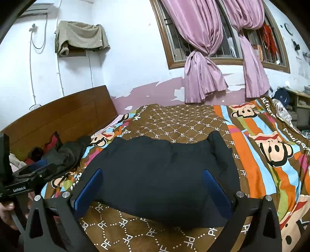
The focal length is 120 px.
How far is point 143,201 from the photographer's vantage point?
0.846ft

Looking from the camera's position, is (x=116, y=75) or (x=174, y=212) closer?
(x=174, y=212)

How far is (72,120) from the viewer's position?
0.925 metres

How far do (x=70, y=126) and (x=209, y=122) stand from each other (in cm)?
112.6

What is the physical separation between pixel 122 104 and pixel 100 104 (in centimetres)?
34.2

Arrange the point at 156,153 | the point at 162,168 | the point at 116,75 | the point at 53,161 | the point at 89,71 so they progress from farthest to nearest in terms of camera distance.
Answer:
the point at 116,75 → the point at 89,71 → the point at 53,161 → the point at 156,153 → the point at 162,168

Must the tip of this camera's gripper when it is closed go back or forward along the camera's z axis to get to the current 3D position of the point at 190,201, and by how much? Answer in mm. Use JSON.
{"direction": "forward", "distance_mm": 110}

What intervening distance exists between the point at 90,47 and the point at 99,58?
350 millimetres

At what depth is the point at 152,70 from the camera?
1.233 metres

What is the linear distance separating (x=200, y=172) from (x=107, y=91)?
1512mm

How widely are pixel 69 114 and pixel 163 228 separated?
112.2 centimetres

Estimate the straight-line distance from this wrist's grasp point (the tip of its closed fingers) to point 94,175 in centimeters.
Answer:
6.5

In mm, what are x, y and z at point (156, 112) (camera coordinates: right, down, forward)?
(29, -204, 1074)

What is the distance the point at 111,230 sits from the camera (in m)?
0.257

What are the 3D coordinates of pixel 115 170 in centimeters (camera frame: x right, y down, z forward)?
(-11.0, 10.4, 33.0)

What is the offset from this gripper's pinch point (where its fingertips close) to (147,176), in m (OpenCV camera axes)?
(-0.016, 0.071, 0.169)

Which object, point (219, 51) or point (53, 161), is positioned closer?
point (53, 161)

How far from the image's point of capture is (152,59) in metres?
1.169

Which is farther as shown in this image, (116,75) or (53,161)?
(116,75)

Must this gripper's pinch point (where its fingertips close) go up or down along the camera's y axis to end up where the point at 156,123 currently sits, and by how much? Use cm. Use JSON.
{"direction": "up", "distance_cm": 11.4}

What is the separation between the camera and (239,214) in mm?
44

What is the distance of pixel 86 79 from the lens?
1148mm

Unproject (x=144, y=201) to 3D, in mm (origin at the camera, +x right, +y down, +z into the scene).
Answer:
(-20, 162, 256)

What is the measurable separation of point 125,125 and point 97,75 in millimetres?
866

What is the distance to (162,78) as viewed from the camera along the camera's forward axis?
125.1cm

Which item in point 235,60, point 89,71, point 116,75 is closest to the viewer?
point 235,60

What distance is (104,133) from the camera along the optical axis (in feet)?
3.359
